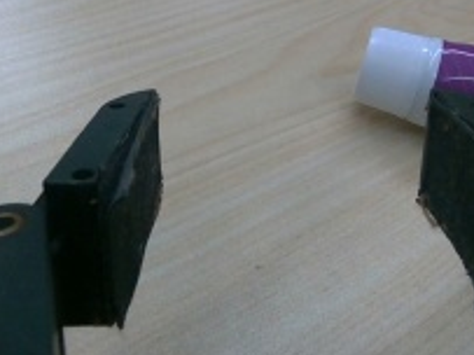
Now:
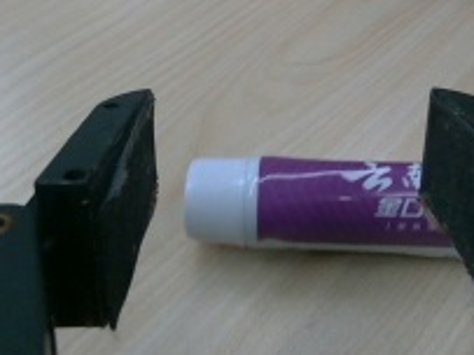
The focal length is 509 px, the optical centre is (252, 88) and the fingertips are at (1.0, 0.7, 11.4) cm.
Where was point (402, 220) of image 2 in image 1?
out of view
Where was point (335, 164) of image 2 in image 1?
out of view
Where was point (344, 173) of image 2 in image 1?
out of view
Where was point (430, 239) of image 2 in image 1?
out of view
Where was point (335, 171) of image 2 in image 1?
out of view
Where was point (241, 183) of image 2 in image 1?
[424, 51]
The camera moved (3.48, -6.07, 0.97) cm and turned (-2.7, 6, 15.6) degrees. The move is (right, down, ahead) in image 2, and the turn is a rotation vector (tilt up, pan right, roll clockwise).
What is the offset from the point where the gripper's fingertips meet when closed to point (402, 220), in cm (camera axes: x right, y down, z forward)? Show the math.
In image 1: out of view, so can't triangulate
Depth by eye: about 14.8 cm
Right of the camera = (x - centre x) * depth / focal length = (402 - 252) * 14.8 / 509 = 4.4 cm
Down from the camera = (y - centre y) * depth / focal length = (220 - 88) * 14.8 / 509 = 3.8 cm
Offset = (right, down, depth) - fingertips = (4.4, 3.8, 14.8) - (1.0, 0.7, 11.4) = (3.4, 3.1, 3.4) cm
Would the fingertips close on that exact spot? no
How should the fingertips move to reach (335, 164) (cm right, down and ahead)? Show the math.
In image 1: out of view, so can't triangulate
Depth by eye: about 15.6 cm
Right of the camera = (x - centre x) * depth / focal length = (335 - 252) * 15.6 / 509 = 2.5 cm
Down from the camera = (y - centre y) * depth / focal length = (164 - 88) * 15.6 / 509 = 2.3 cm
Offset = (right, down, depth) - fingertips = (2.5, 2.3, 15.6) - (1.0, 0.7, 11.4) = (1.5, 1.6, 4.2) cm
Would the fingertips close on that exact spot? no
